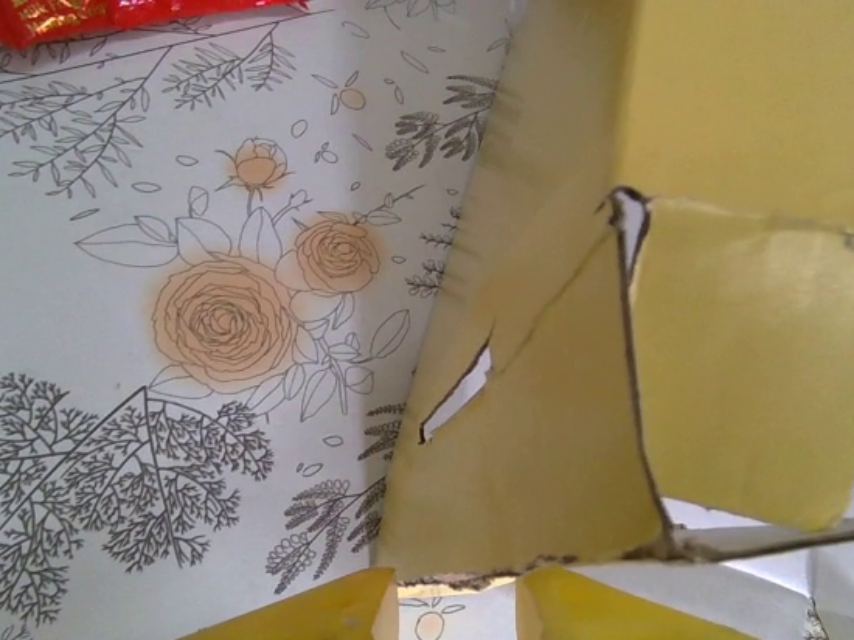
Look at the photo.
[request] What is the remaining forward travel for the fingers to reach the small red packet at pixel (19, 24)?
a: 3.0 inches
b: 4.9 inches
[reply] b: 4.9 inches
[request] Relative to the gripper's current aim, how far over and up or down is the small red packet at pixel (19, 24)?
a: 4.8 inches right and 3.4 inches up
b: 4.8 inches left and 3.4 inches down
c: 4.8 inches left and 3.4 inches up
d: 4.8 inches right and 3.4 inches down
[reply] c: 4.8 inches left and 3.4 inches up
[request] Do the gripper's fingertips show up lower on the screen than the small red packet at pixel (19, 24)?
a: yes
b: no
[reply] a: yes
